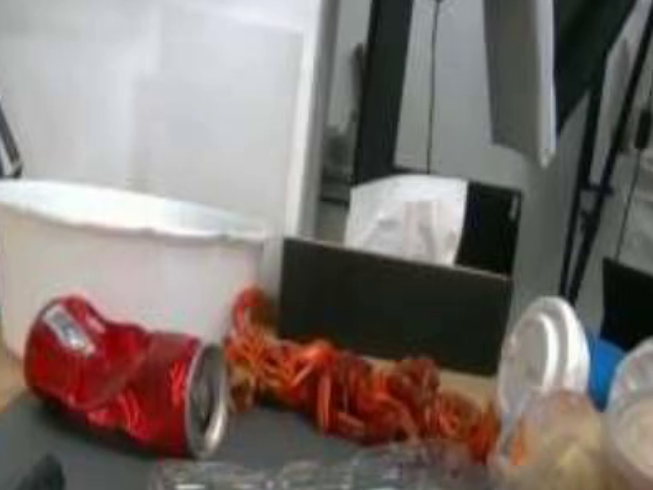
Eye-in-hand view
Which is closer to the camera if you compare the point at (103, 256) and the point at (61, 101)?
the point at (103, 256)

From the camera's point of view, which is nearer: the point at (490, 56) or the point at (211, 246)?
the point at (211, 246)

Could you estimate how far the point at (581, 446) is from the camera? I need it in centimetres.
41.1 centimeters

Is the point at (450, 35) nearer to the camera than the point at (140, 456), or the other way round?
the point at (140, 456)

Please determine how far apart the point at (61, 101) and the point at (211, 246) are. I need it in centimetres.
39.7 centimeters

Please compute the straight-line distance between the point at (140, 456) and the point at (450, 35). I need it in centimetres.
238.8 centimeters

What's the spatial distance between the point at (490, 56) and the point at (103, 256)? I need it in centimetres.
123.1 centimeters

